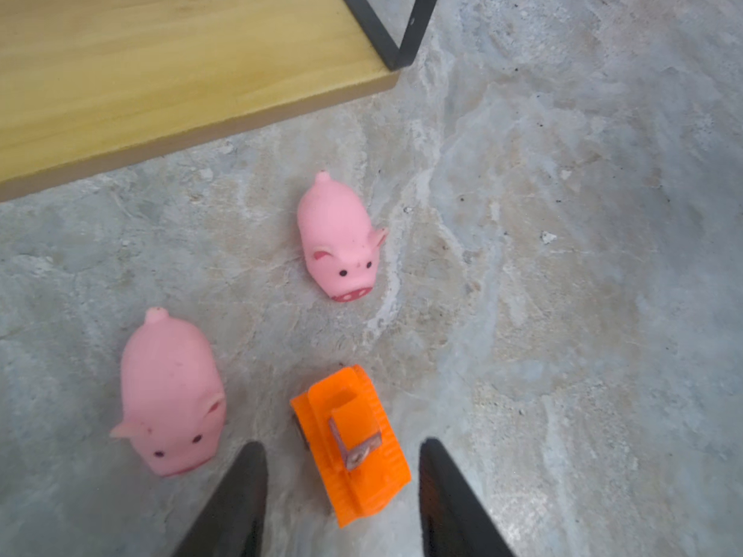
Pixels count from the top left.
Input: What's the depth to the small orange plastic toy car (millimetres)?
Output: 127
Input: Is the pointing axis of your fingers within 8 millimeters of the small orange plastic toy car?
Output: no
